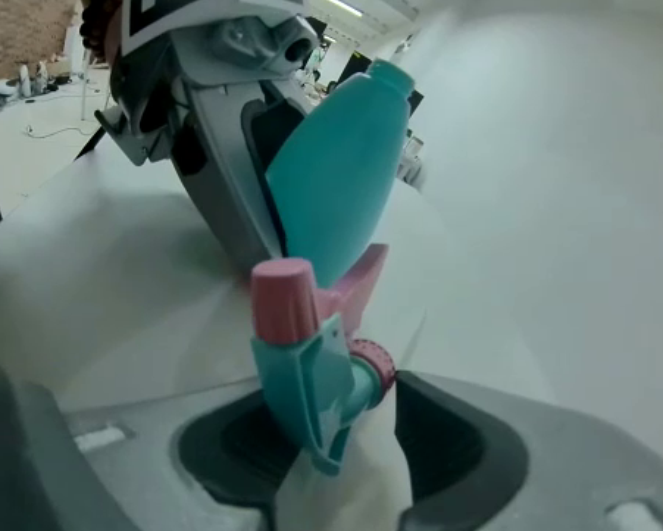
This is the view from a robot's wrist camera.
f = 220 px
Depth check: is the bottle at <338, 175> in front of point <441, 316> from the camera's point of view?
yes

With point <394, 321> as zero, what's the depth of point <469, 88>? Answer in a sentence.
It's 1025 mm deeper.

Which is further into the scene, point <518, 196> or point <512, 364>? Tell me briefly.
Probably point <518, 196>.

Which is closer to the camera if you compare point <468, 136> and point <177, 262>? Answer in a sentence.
Point <177, 262> is nearer.

